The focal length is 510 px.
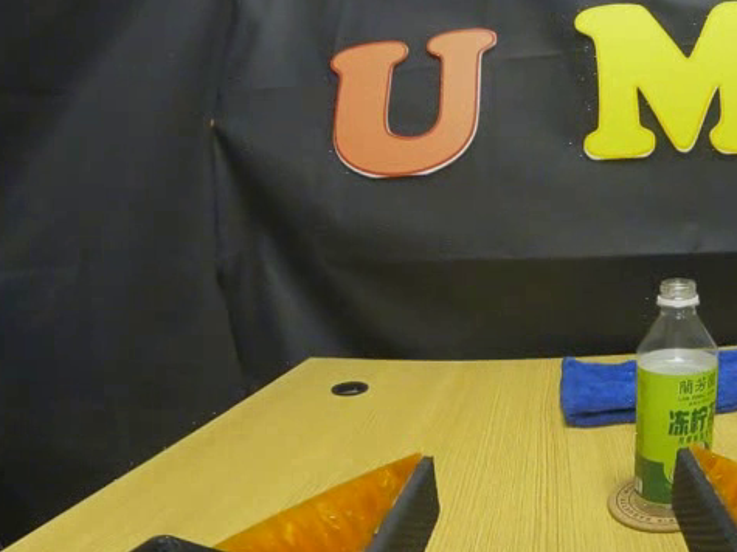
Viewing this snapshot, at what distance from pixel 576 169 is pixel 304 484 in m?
0.583

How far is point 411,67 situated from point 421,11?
0.417 ft

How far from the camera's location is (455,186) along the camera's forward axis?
2.406ft

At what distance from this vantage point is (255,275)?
0.917 metres

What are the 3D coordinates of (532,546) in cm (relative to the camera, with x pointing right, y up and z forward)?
(10.0, -23.0, 29.9)

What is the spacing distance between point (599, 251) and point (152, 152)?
75.4cm

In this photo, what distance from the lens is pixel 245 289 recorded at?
0.916 m

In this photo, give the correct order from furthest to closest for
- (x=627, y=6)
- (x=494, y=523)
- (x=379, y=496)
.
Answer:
(x=627, y=6), (x=494, y=523), (x=379, y=496)

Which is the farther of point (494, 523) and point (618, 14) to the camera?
point (618, 14)

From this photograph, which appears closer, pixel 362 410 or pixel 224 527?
pixel 224 527

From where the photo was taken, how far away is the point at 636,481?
11.99 inches

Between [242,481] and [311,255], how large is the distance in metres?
0.491

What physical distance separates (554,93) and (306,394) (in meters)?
0.617

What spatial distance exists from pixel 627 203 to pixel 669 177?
77mm

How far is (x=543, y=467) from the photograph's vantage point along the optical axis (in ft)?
1.342

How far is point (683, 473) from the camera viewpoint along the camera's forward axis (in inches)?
4.51

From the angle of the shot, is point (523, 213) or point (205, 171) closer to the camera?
point (523, 213)

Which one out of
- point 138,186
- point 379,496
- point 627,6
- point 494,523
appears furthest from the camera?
point 138,186

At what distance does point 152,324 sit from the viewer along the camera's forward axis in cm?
78.8

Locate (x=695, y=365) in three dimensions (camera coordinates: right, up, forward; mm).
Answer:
(204, -70, 259)

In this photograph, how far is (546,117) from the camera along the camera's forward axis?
2.159 feet

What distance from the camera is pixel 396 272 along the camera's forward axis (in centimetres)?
79.7

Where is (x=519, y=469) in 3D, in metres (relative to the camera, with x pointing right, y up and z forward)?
(0.128, -0.209, 0.416)
